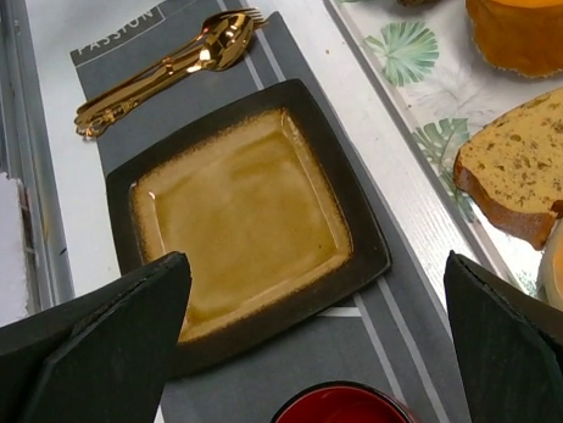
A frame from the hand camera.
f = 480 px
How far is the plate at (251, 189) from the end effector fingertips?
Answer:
25.5cm
